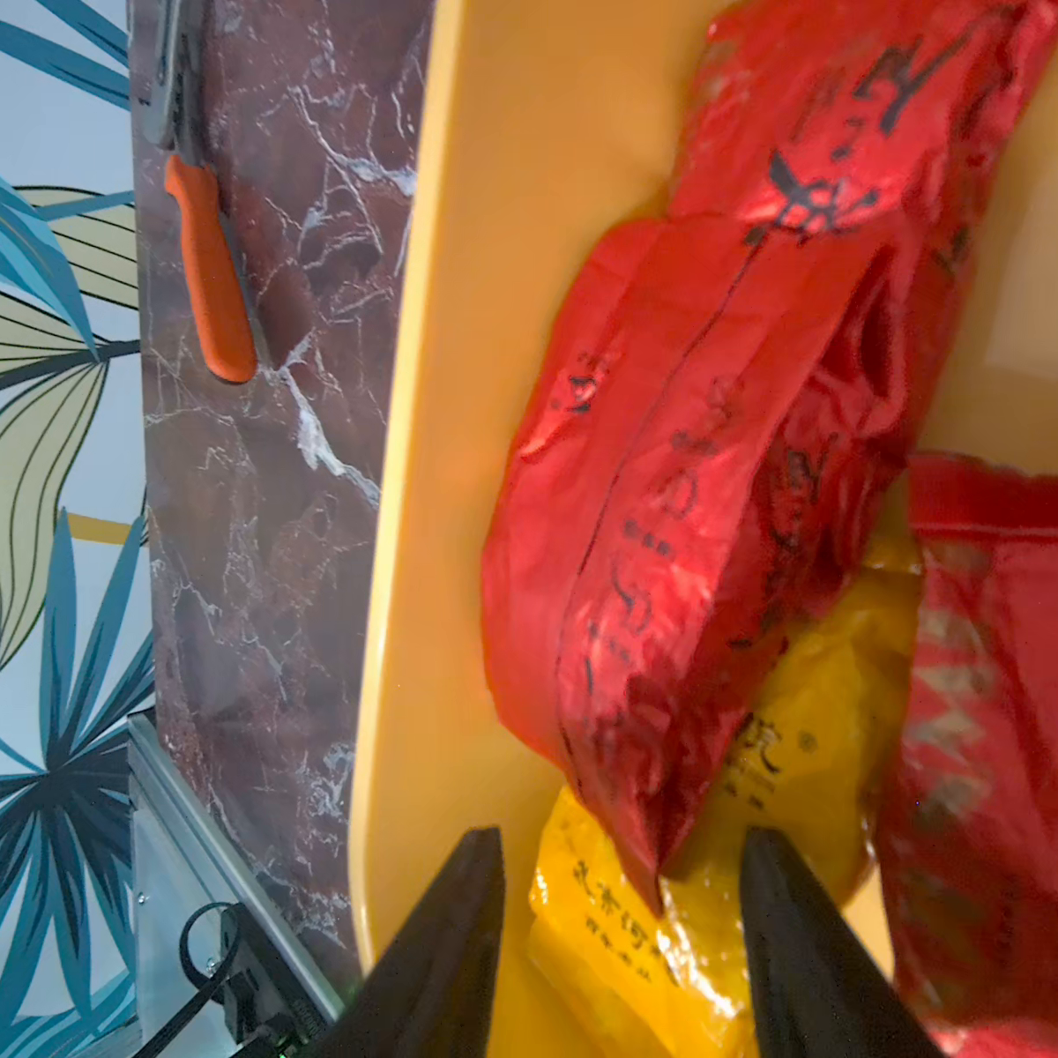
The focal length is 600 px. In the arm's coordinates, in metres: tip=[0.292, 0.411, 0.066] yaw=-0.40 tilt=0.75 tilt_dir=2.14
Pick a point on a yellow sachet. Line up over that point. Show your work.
Yellow sachet: pixel (647, 975)
Going straight down, the gripper lands at: (622, 859)
Gap right in the image ≈ -0.002 m
Gap up in the image ≈ -0.027 m
Image right, in the arm's axes = (cos(yaw), sin(yaw)) = (cos(-0.40), sin(-0.40)) = (0.921, -0.389)
Image up, in the arm's axes = (-sin(yaw), cos(yaw)) = (0.389, 0.921)
Move = gap right × image right + gap up × image up = -0.002 × (0.921, -0.389) + (-0.027) × (0.389, 0.921) = (-0.012, -0.024) m
New position = tip + move = (0.292, 0.411) + (-0.012, -0.024) = (0.280, 0.387) m
Distance to move = √((-0.012)² + (-0.024)²) = 0.027 m
Already lined up (within 0.02 m)? 0.027 ≥ 0.02, so no
